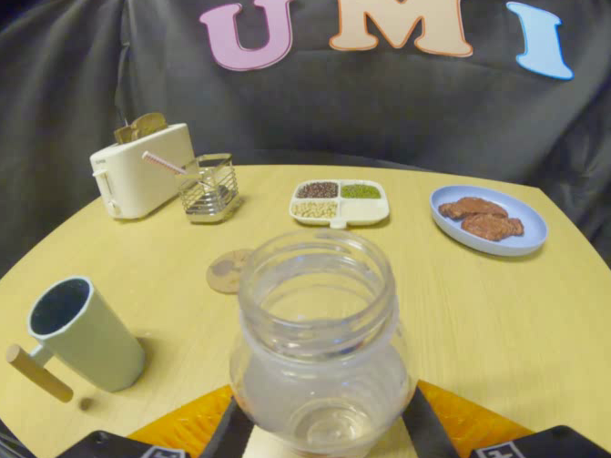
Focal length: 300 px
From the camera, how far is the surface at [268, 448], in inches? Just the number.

6.7

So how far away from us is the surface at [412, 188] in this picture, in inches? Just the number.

20.7

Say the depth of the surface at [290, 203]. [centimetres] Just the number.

50.9

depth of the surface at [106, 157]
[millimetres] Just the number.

455

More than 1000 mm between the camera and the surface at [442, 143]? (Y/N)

N

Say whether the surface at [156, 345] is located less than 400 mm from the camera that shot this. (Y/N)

Y

